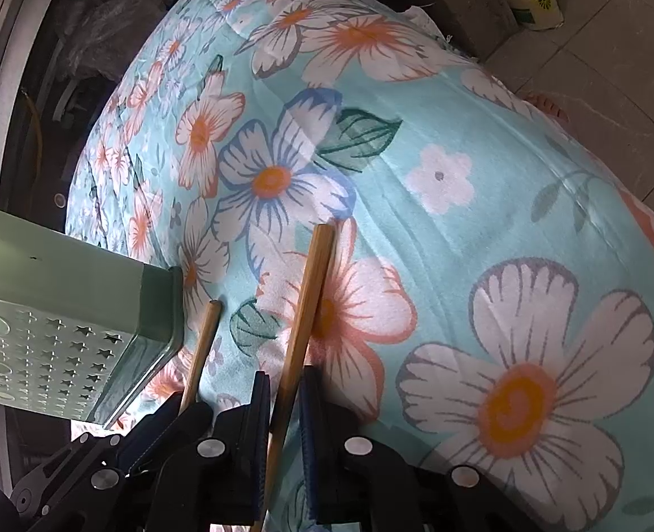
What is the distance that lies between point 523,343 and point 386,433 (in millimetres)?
44

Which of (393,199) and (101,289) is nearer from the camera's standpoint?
(393,199)

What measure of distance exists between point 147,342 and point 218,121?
12.0 centimetres

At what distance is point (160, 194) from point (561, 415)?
0.783 ft

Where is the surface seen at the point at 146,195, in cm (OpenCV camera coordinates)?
(-13.2, -5.5, 23.0)

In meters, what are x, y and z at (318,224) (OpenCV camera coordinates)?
(-0.002, -0.013, 0.109)

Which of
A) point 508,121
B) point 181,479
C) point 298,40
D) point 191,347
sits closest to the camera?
point 181,479

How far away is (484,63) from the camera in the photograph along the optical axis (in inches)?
22.61

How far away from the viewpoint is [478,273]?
79 millimetres

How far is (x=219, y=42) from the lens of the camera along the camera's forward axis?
181mm

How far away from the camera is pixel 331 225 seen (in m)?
0.108

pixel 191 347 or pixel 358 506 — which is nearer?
pixel 358 506

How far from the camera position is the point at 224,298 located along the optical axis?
0.477 ft

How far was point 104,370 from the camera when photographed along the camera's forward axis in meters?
0.171

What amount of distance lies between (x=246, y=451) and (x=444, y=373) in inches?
2.07

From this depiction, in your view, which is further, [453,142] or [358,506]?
[453,142]

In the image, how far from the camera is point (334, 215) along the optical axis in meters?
0.107

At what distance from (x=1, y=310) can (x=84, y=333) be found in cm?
4.8

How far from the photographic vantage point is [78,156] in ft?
2.306

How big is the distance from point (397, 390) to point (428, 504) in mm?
32

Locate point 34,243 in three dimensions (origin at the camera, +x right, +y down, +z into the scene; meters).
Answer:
(-0.147, -0.016, 0.131)

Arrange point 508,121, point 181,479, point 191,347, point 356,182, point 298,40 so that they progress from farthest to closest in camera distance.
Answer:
point 191,347
point 298,40
point 356,182
point 508,121
point 181,479

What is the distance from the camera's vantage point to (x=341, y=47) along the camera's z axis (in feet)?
0.392
